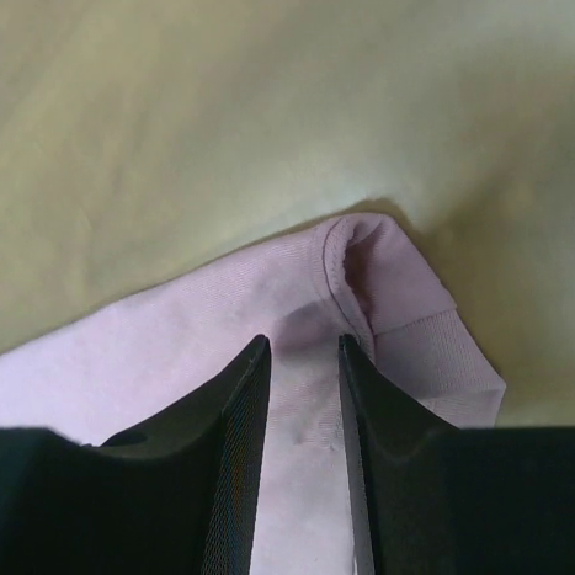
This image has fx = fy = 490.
Question: The pink cloth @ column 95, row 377 left of the gripper?
(A) Yes
(B) No
Answer: A

